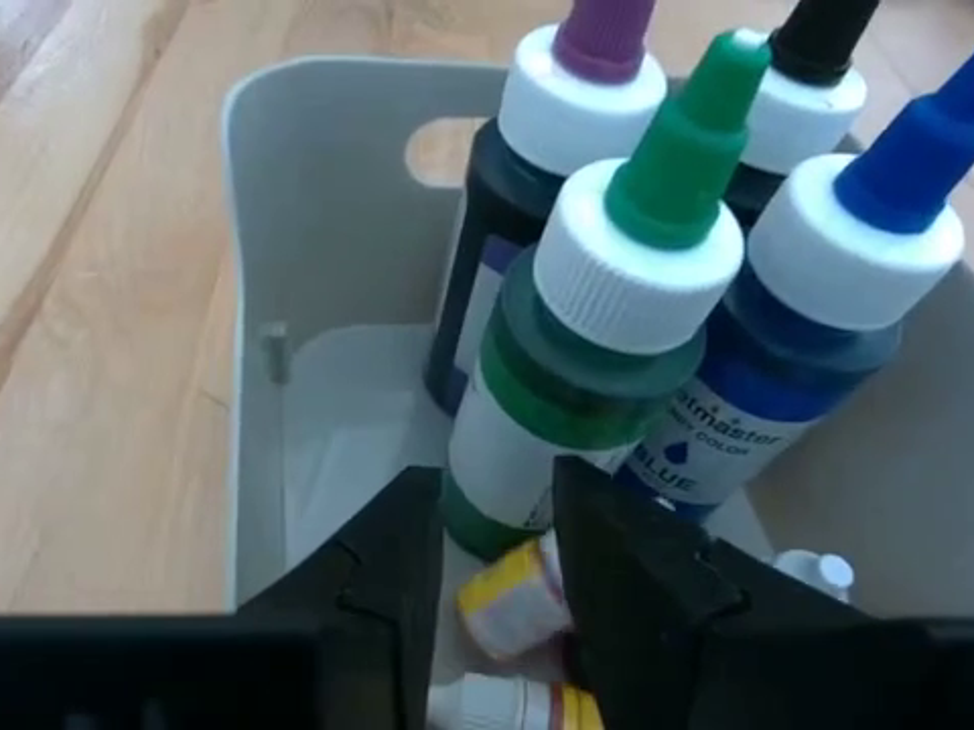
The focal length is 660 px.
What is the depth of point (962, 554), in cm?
12.3
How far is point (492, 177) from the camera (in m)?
0.126
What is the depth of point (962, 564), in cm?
12.3
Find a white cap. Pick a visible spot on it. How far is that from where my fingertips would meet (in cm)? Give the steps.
Where the fingertips would meet: pixel (499, 479), depth ≈ 10.9 cm
White cap: pixel (632, 293), depth ≈ 8.8 cm
Ahead = object depth - fingertip depth = 8.8 - 10.9 = -2.1 cm
Right of the fingertips ≈ 1.6 cm
Down from the fingertips ≈ -2.9 cm
Straight-line distance = sqrt(ahead^2 + right^2 + down^2) = sqrt((-2.1)^2 + 1.6^2 + (-2.9)^2) = 3.9 cm
